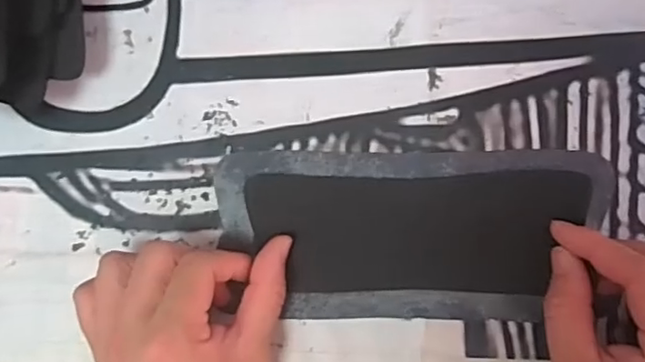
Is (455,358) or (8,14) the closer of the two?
(8,14)

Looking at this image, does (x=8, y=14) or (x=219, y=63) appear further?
(x=219, y=63)

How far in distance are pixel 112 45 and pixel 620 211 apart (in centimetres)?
31.7

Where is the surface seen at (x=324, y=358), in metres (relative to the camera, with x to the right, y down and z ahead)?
(0.000, 0.105, 0.353)

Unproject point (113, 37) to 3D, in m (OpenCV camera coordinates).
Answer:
(-0.130, -0.088, 0.362)

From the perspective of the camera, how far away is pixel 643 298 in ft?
0.964

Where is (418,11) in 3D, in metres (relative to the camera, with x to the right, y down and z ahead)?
(0.056, -0.100, 0.362)

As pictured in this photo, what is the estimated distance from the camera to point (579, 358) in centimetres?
30.6

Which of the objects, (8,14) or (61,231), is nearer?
(8,14)

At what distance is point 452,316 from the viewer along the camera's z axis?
35.3 centimetres

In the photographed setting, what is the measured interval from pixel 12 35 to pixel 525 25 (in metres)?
0.289

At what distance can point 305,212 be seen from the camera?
0.352m

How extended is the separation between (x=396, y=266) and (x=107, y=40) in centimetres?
22.3

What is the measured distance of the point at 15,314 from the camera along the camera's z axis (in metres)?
0.355

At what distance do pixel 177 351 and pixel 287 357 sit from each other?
3.55 inches

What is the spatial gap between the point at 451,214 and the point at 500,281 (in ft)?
0.153

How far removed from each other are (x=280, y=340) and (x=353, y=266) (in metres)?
0.061

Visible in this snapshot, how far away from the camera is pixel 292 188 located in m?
0.351

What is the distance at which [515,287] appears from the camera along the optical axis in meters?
0.348

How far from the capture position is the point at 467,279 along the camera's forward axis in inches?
13.86

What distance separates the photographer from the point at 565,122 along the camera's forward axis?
1.181 ft
